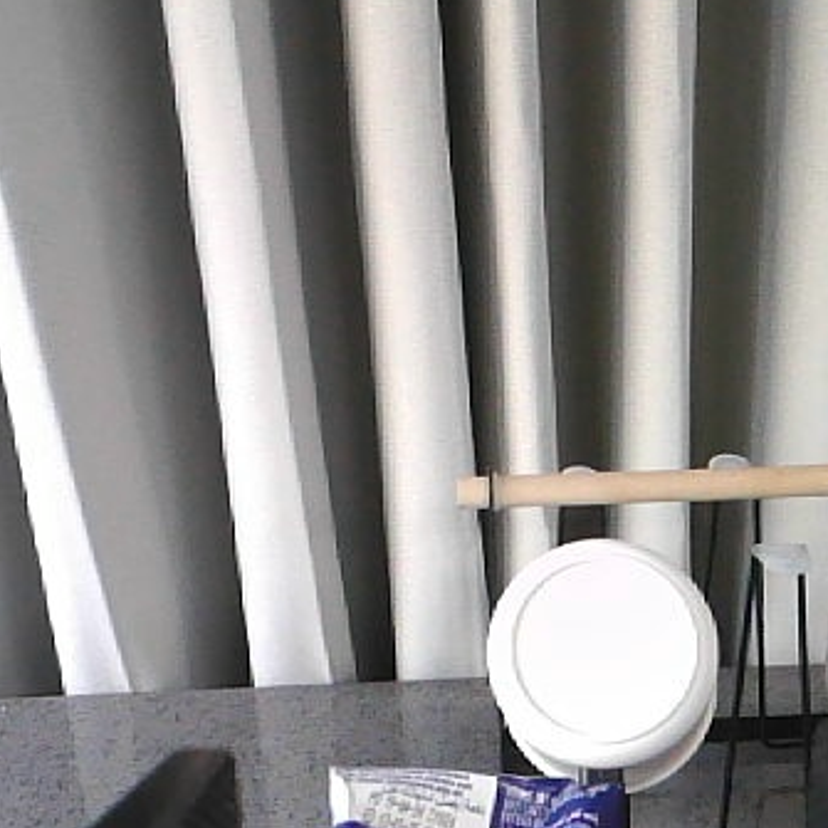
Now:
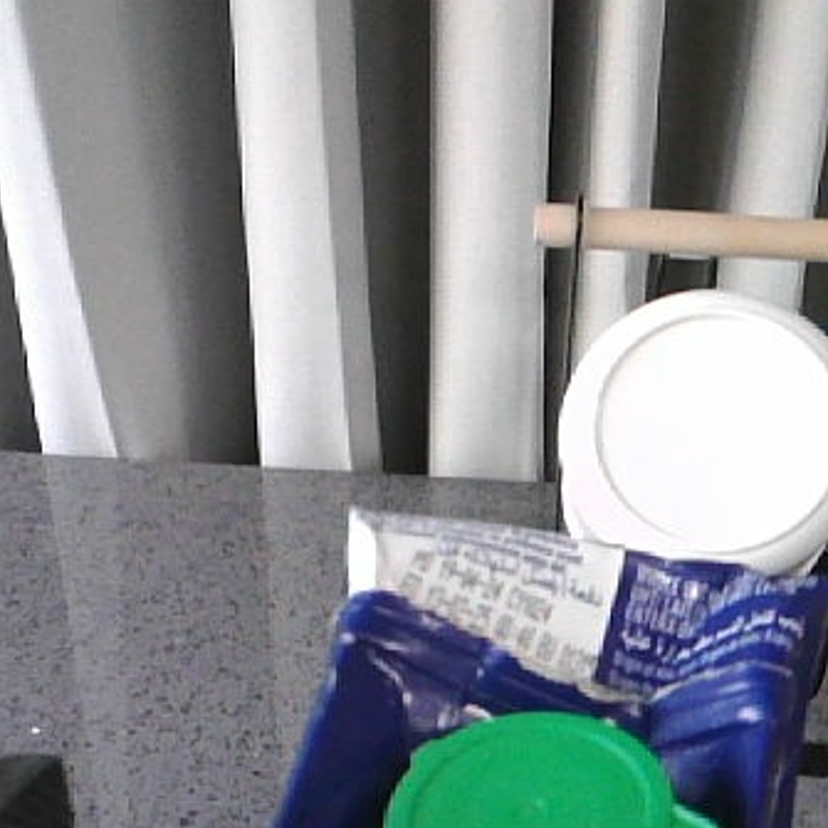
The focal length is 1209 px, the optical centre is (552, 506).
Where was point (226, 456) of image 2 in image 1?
[223, 680]
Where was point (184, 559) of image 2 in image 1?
hidden
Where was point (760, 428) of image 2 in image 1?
[636, 644]
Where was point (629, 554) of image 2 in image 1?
[501, 779]
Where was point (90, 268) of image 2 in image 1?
[104, 540]
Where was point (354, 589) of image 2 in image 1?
[336, 820]
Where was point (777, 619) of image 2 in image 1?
[582, 814]
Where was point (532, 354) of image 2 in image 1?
[475, 572]
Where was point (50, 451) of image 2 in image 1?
[73, 691]
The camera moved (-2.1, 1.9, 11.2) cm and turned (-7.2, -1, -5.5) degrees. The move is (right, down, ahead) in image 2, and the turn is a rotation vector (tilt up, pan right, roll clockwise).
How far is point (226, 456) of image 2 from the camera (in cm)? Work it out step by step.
Same point in image 1: (223, 680)
Lens distortion: small
Without the rotation = (223, 680) rotated by (7.2, 1, 5.5) degrees = (241, 496)
Parallax in y = 496 - 456 = 40 px
Pixels from centre = 496 - 506 = -10 px
Depth = (focal length * move down - pixels from centre * move ahead) / parallax = (1209 * 1.9 - (-10) * 11.2) / 40 = (2297.1 - (-112)) / 40 = 2409.1 / 40 = 60.2 cm
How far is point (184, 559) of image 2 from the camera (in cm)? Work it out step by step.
Same point in image 1: hidden, so can't triangulate
Depth by eye: about 51.8 cm
